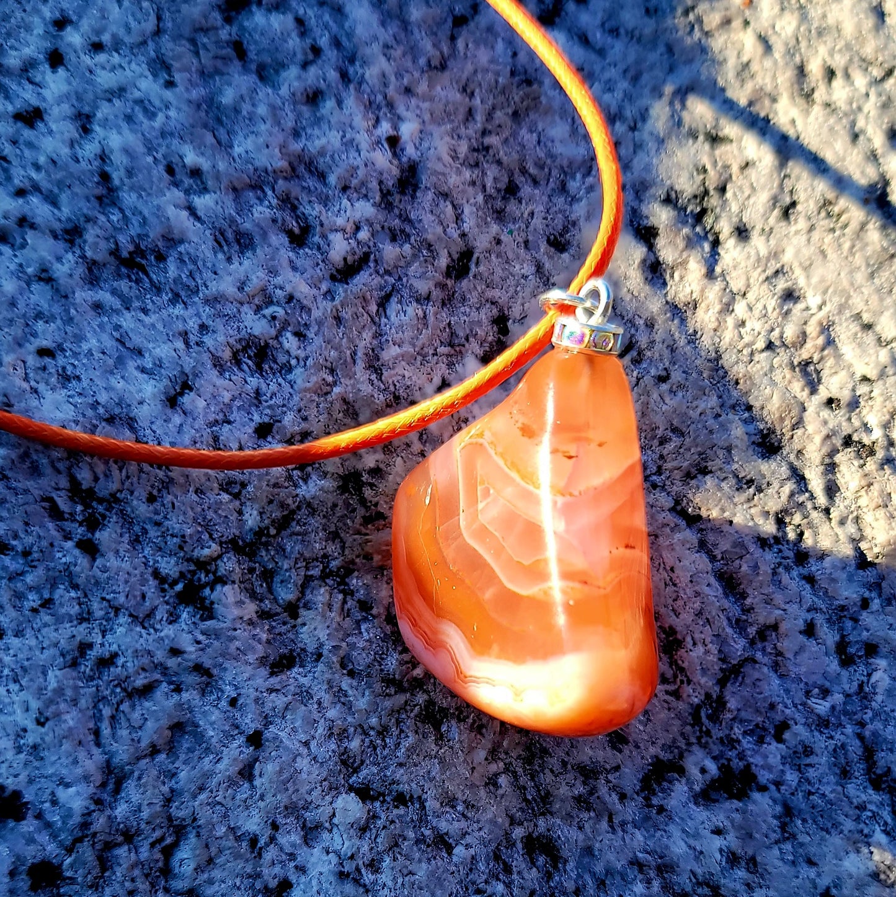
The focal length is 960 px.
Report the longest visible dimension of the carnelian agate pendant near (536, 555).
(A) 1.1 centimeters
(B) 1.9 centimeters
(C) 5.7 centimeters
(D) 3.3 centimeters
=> D
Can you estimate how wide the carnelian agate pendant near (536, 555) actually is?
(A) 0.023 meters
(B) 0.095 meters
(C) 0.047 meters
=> A
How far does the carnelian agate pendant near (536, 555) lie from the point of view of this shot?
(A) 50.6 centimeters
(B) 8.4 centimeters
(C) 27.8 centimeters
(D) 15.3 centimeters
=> B
